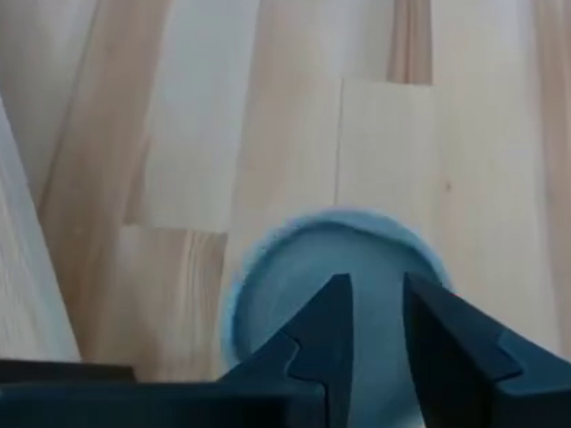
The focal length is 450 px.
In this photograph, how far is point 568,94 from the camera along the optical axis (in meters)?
0.205

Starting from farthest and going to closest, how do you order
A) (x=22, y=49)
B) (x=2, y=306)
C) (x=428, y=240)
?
(x=22, y=49)
(x=428, y=240)
(x=2, y=306)

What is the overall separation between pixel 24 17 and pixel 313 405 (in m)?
0.261

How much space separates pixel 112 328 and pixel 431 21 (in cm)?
20.7

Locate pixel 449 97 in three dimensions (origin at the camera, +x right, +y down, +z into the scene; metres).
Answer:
(0.079, -0.056, 0.209)

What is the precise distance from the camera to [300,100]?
21.4 cm

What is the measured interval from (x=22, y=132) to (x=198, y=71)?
0.274 ft

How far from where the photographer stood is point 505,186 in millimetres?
194

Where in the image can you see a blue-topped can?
[302, 261]

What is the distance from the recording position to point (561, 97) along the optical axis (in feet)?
0.673

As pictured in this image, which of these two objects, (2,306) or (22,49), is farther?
(22,49)

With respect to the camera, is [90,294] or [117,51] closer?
[90,294]

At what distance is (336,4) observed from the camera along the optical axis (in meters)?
0.230

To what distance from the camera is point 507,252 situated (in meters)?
0.185

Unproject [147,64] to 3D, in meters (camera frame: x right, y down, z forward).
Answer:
(-0.066, -0.072, 0.225)

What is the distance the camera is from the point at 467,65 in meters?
0.214

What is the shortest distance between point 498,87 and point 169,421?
0.220 meters

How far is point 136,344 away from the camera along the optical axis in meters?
0.184
